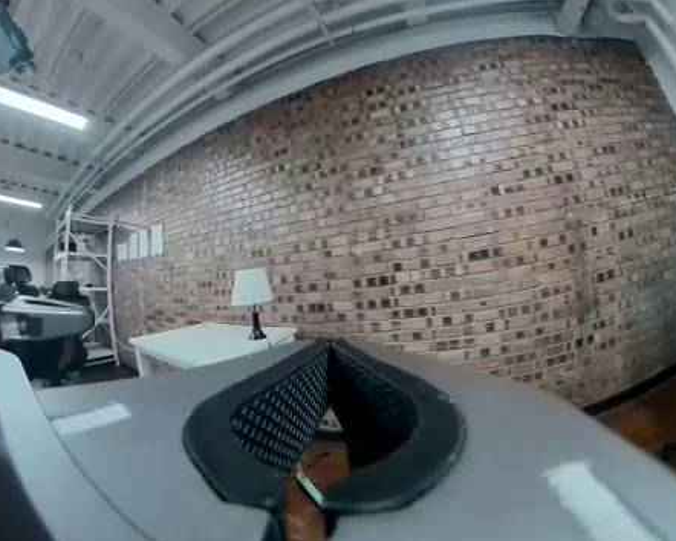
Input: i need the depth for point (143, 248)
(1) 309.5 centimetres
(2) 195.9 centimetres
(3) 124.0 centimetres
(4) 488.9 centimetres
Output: 2
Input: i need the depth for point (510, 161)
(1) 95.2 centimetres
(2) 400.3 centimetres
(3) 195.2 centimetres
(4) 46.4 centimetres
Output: 1
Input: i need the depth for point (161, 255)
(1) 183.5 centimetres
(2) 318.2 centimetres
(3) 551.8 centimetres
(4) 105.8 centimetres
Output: 1
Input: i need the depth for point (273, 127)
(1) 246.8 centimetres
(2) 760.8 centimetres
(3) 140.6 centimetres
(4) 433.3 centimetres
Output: 3
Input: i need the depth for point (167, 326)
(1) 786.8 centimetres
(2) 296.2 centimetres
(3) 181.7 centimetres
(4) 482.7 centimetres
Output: 3
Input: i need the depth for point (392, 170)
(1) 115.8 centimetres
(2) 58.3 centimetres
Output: 1
